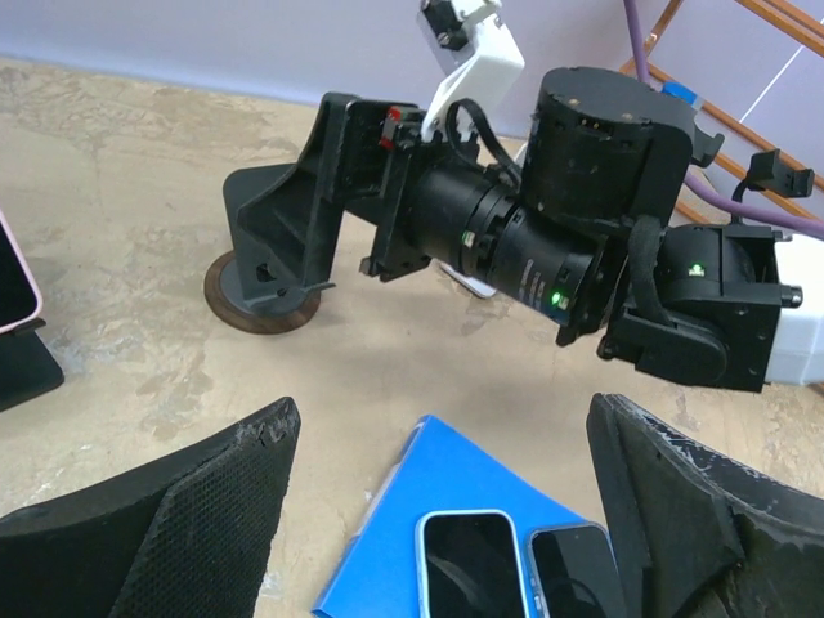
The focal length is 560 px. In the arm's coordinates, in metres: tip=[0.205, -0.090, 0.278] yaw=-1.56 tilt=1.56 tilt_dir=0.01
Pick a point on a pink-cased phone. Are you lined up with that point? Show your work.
Pink-cased phone: at (7, 327)
Going straight down, the gripper lands: below the image
Offset right in the image ≈ -0.205 m
Offset up in the image ≈ 0.123 m
Image right, in the arm's axes = (cos(yaw), sin(yaw)) = (cos(-1.56), sin(-1.56)) = (0.011, -1.000)
Image up, in the arm's axes = (-sin(yaw), cos(yaw)) = (1.000, 0.011)
Move = offset right * image right + offset up * image up = -0.205 * (0.011, -1.000) + 0.123 * (1.000, 0.011) = (0.121, 0.206) m
Target = tip + move = (0.205, -0.090) + (0.121, 0.206) = (0.326, 0.116) m
Distance to move = sqrt(0.121^2 + 0.206^2) = 0.239 m
Lined up (within 0.02 m)? 0.239 >= 0.02, so no
